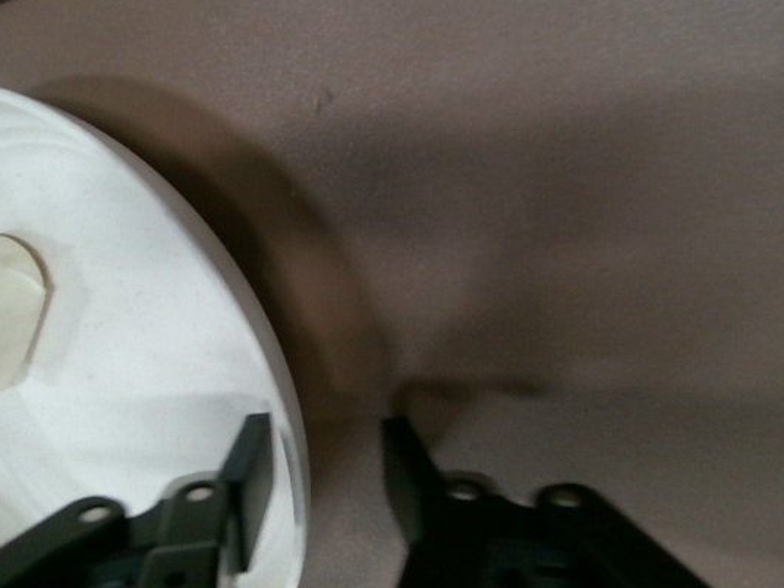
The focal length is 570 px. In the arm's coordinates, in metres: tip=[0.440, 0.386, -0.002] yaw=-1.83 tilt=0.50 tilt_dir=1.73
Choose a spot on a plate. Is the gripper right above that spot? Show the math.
Plate: pixel (156, 352)
Going straight down, the gripper lands at: (332, 444)
Offset right in the image ≈ -0.057 m
Offset up in the image ≈ 0.021 m
Image right, in the arm's axes = (cos(yaw), sin(yaw)) = (cos(-1.83), sin(-1.83)) = (-0.256, -0.967)
Image up, in the arm's axes = (-sin(yaw), cos(yaw)) = (0.967, -0.256)
Move = offset right × image right + offset up × image up = -0.057 × (-0.256, -0.967) + 0.021 × (0.967, -0.256) = (0.035, 0.050) m
Goal = tip + move = (0.440, 0.386) + (0.035, 0.050) = (0.475, 0.436) m
Distance to move = √(0.035² + 0.050²) = 0.061 m
Lined up (within 0.02 m)? 0.061 ≥ 0.02, so no
